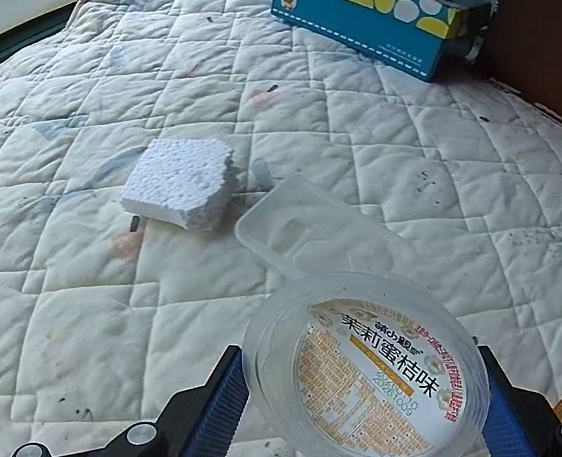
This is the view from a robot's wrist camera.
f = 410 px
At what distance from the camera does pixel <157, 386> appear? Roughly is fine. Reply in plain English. Pixel <157, 386> lies at roughly 19 centimetres from the camera.
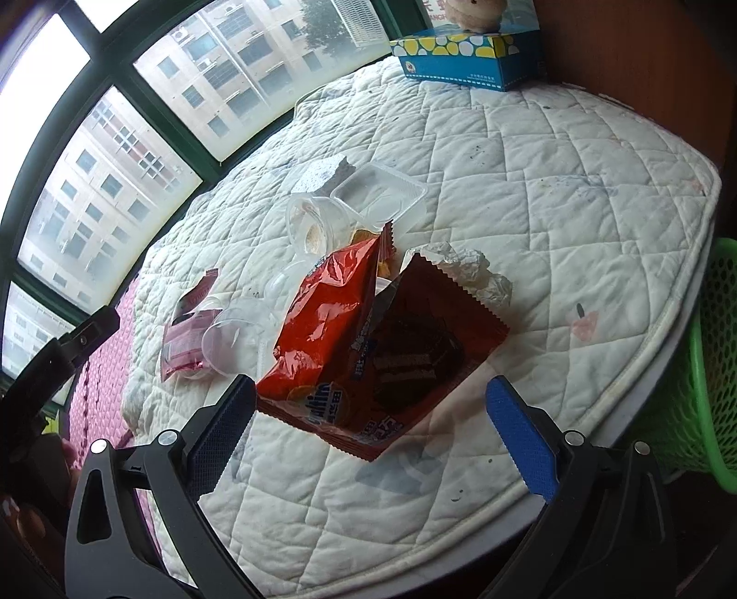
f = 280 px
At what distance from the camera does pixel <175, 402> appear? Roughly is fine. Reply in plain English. Pixel <175, 402> lies at roughly 26 centimetres from the camera.
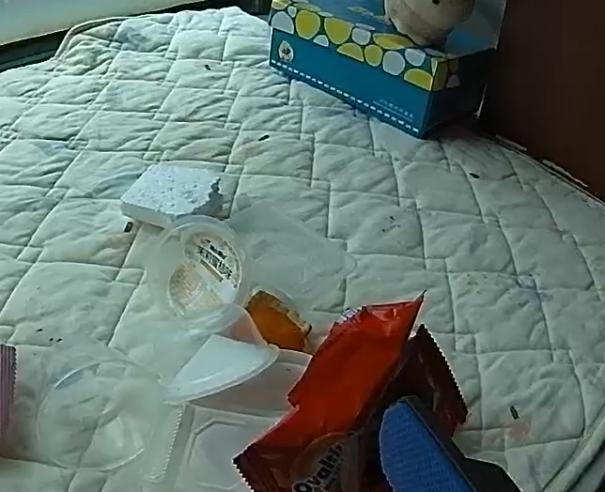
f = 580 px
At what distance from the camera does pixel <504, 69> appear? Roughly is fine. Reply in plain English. Pixel <504, 69> lies at roughly 59 centimetres from the camera.
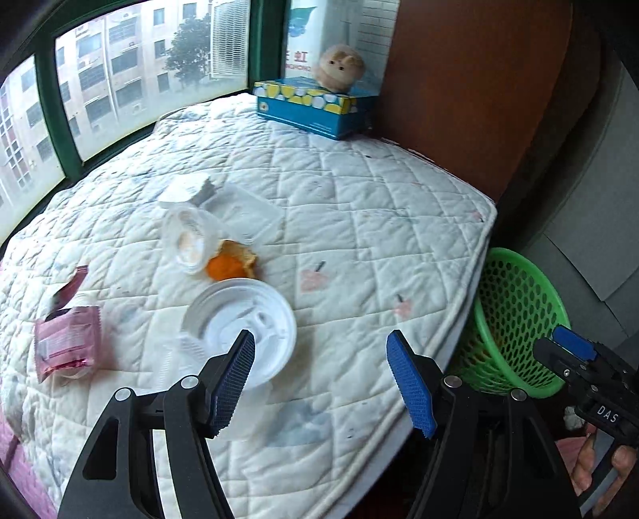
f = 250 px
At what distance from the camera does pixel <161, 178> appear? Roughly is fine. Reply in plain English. Pixel <161, 178> lies at roughly 32 centimetres from the camera.
